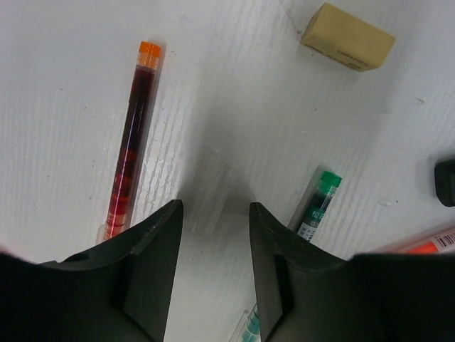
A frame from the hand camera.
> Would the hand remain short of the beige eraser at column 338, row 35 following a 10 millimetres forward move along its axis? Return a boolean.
True
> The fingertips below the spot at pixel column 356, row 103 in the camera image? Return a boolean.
True
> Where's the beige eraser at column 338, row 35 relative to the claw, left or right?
Right
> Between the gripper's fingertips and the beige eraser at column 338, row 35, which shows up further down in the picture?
The gripper's fingertips
